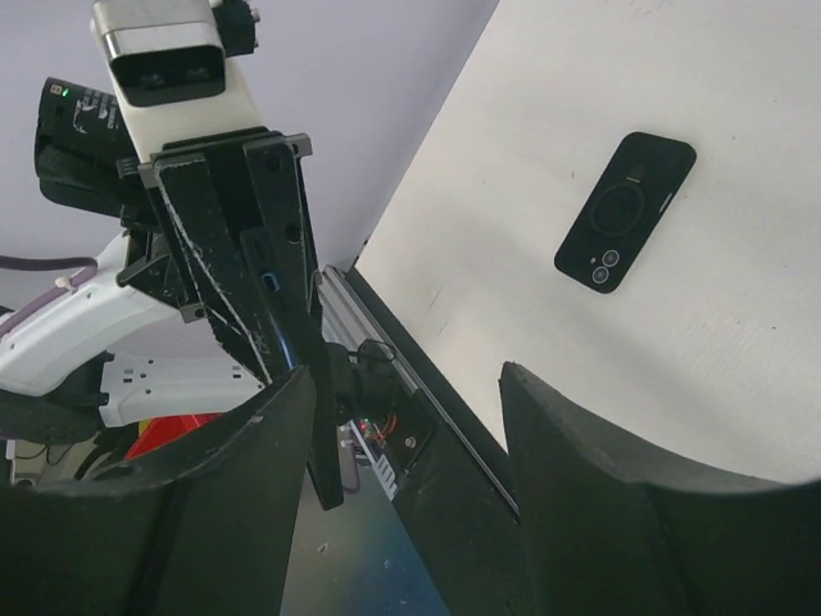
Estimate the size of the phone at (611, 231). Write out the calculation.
Physical size ≈ 14.9 cm
Endpoints: (581, 282), (666, 138)
Apparent size = √((666 - 581)² + (282 - 138)²) = 167 px
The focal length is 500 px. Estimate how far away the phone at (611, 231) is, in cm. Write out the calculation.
Distance = focal length · physical size / apparent size = 500 · 14.9 / 167 = 44.6 cm
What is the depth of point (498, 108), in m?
0.64
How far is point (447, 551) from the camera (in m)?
0.53
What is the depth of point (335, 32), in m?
0.63
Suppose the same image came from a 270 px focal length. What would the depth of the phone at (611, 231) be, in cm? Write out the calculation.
Distance = focal length · physical size / apparent size = 270 · 14.9 / 167 = 24.1 cm
